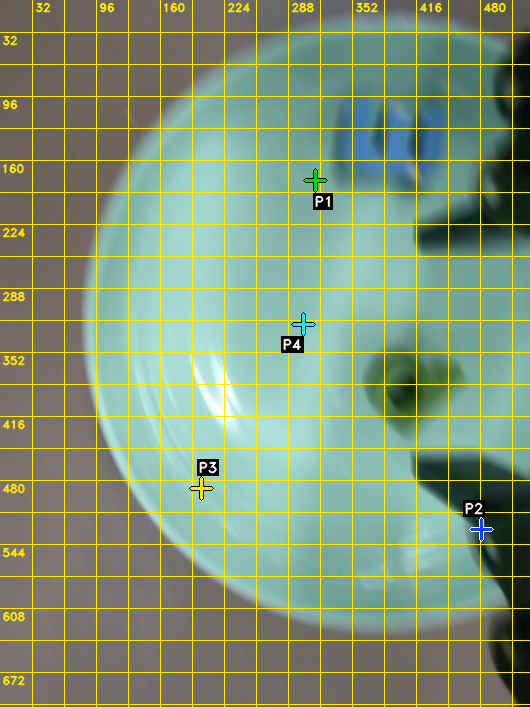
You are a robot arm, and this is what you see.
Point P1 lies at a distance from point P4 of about 5 cm.
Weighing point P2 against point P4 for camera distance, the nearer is point P2.
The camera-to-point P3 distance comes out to 18 cm.
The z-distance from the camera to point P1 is 18 cm.
